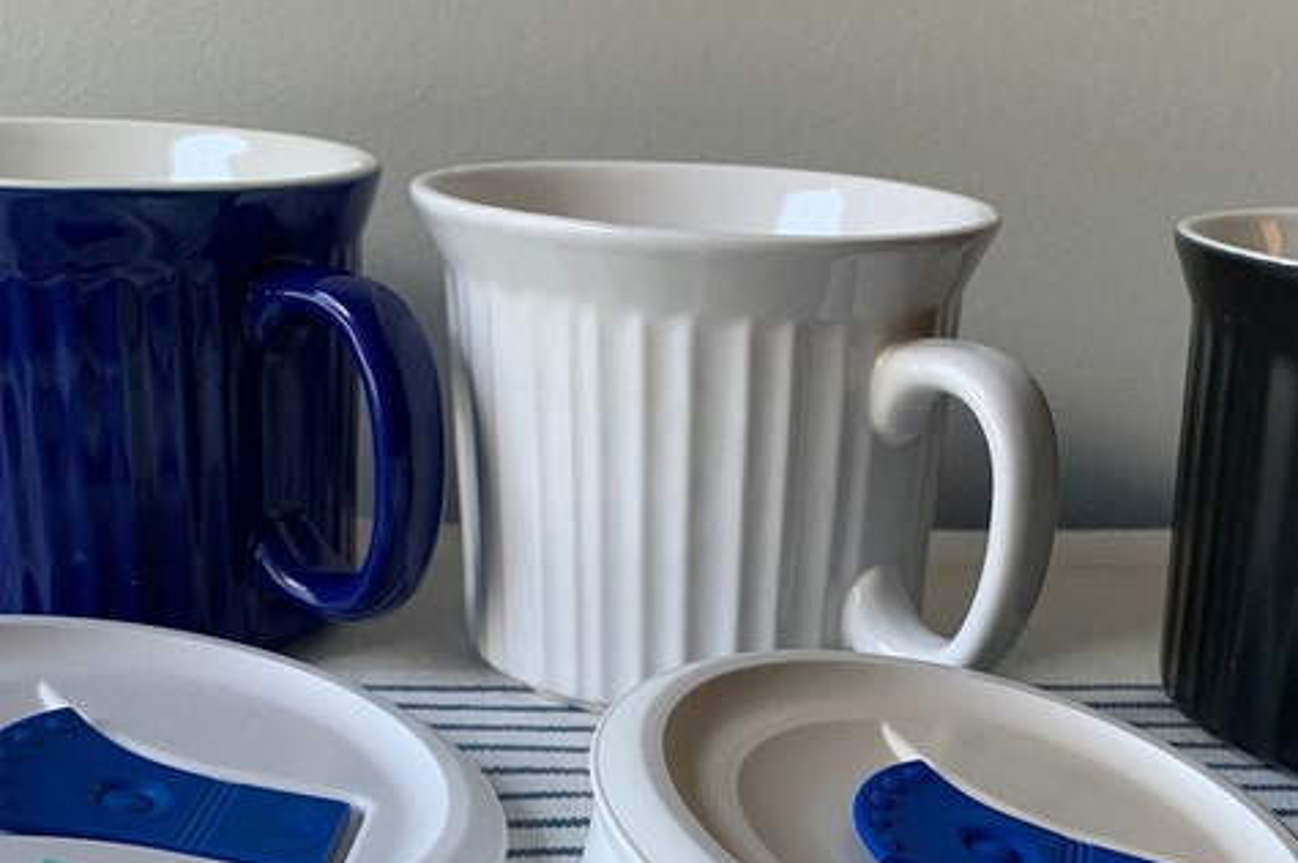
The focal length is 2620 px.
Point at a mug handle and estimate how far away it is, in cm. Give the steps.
Location: (389, 438)
Edges: (351, 271), (375, 615)
Apparent size = sqrt((375 - 351)**2 + (615 - 271)**2) = 345 px
Actual size ~ 6.4 cm
Depth = focal length * actual size / apparent size = 2620 * 6.4 / 345 = 48.6 cm
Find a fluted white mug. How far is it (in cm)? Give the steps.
Location: (722, 419)
Edges: (454, 342), (1056, 506)
Apparent size = sqrt((1056 - 454)**2 + (506 - 342)**2) = 624 px
Actual size ~ 11.4 cm
Depth = focal length * actual size / apparent size = 2620 * 11.4 / 624 = 47.9 cm
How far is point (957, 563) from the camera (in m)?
0.60
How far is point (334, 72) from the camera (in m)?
0.56
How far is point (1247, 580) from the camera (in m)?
0.49
